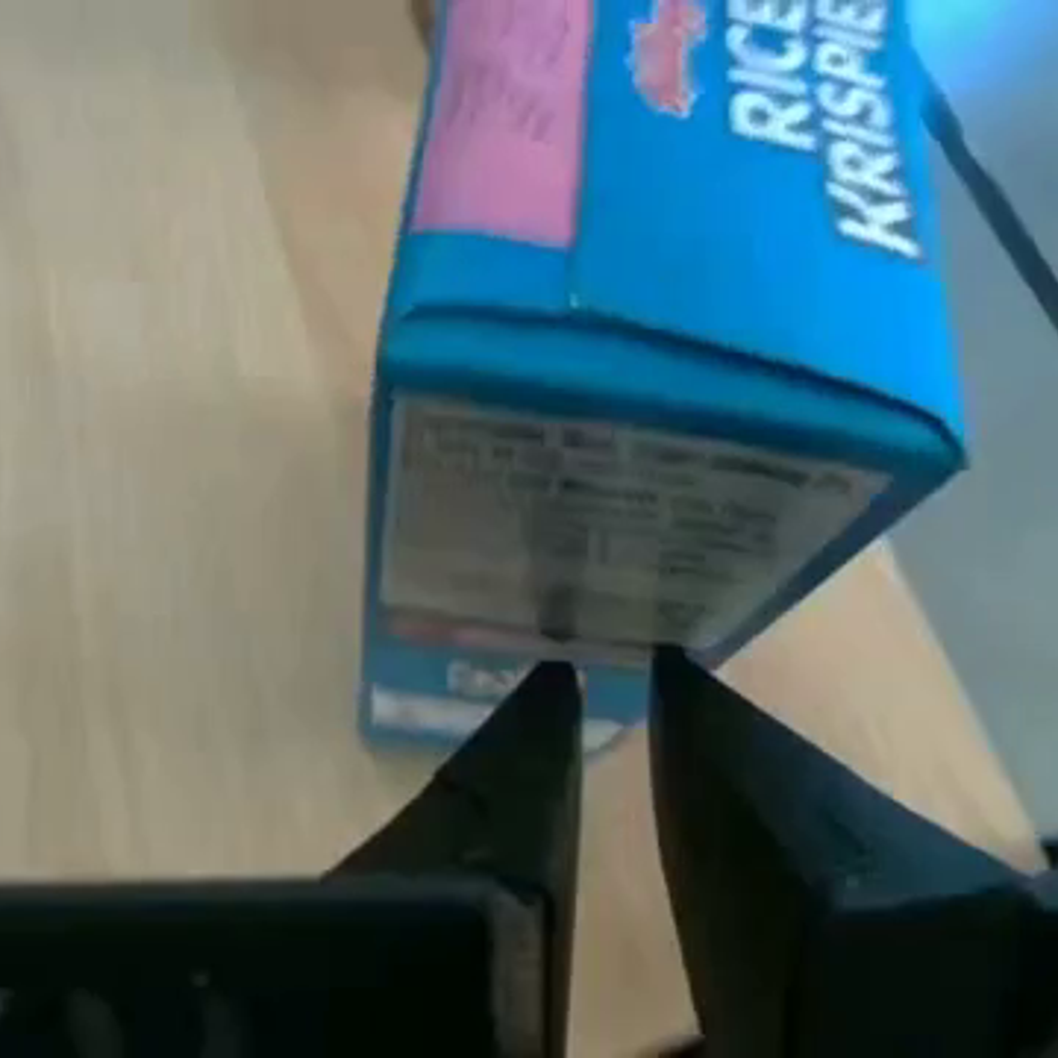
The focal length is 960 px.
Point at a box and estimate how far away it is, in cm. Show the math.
Location: (671, 401)
Edge pixels: (378, 363), (956, 379)
Size in pixels = sqrt((956 - 378)^2 + (379 - 363)^2) = 578 px
Physical size ≈ 4.3 cm
Depth = focal length * physical size / size in pixels = 960 * 4.3 / 578 = 7.1 cm
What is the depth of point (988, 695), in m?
1.371
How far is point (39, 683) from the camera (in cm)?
16.1
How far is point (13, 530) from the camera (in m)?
0.171
